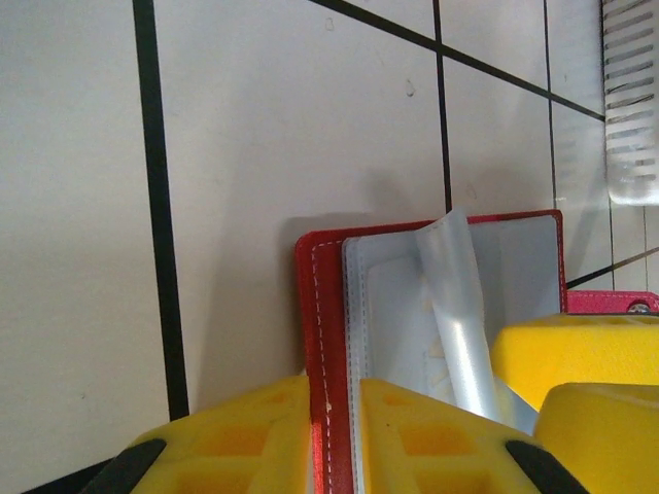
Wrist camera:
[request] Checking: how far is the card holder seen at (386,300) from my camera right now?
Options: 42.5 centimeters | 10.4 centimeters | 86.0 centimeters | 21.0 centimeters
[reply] 10.4 centimeters
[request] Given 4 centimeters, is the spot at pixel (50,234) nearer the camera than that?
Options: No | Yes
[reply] No
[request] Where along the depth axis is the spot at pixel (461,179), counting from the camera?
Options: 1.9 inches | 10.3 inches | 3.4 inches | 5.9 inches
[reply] 5.9 inches
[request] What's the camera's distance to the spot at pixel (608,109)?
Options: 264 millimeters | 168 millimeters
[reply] 264 millimeters
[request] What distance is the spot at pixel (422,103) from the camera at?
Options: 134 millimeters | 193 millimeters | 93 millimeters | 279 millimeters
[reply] 134 millimeters
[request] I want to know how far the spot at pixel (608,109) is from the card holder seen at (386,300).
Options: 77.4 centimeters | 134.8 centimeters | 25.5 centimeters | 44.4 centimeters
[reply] 25.5 centimeters
